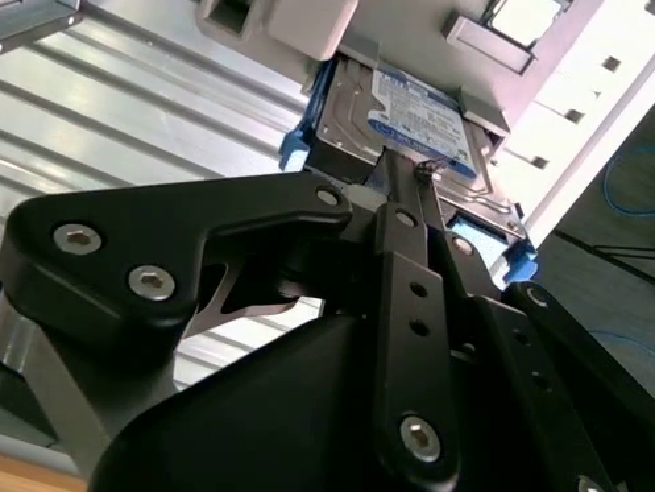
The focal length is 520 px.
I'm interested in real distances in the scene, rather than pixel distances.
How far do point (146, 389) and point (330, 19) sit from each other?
15.3 cm

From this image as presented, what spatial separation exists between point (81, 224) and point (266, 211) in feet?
0.106

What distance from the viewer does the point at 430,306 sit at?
91 millimetres

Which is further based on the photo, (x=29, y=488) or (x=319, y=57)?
(x=29, y=488)

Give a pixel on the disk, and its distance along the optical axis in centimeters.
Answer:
(402, 120), 25.5 centimeters

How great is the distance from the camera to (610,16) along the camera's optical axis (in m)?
0.302

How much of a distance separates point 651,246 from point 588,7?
1251mm

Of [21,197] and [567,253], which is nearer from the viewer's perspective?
[21,197]

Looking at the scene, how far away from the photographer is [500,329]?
3.61 inches

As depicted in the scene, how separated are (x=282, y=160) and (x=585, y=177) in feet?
0.853

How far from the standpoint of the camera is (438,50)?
317 millimetres

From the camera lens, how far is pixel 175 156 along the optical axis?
0.389 metres

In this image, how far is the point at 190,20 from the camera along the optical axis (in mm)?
332

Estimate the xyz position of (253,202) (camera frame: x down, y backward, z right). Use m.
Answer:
(-0.008, -0.101, -0.014)

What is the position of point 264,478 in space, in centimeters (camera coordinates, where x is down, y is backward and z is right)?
(2.6, -6.0, -0.7)

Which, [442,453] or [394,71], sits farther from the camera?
[394,71]

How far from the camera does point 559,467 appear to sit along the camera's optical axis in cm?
6.7

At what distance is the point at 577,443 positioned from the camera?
0.238ft
